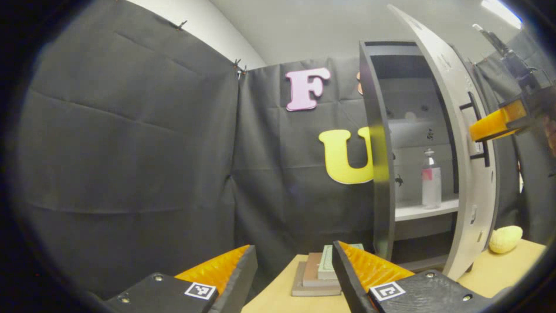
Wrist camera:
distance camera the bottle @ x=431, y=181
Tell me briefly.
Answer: 40.0 centimetres from the camera.
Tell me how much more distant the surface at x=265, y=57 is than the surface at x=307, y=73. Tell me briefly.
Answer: 154.9 centimetres more distance.
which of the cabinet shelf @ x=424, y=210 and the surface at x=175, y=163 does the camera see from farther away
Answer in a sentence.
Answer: The surface at x=175, y=163, it's more distant.
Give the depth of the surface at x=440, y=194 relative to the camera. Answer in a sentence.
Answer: The camera is 38.1 centimetres from the surface at x=440, y=194.
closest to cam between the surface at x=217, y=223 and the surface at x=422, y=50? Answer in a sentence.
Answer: The surface at x=422, y=50 is nearer.
